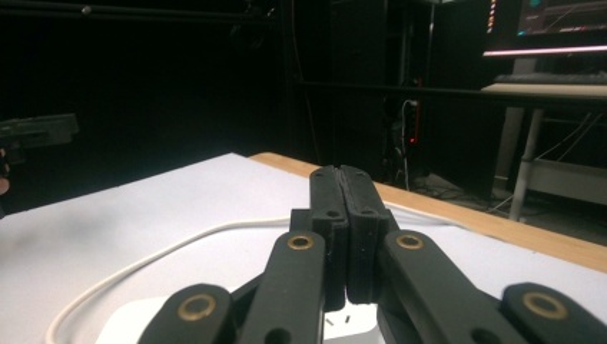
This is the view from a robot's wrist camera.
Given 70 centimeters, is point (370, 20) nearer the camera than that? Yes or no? no
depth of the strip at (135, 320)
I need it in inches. About 9.3 inches from the camera.
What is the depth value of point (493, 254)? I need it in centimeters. Somewhere near 34.8 centimeters.
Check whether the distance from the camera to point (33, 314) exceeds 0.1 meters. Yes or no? yes
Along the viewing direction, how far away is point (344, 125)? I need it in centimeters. Looks like 174.2 centimeters.
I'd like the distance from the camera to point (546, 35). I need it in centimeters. Estimated at 128.4 centimeters.
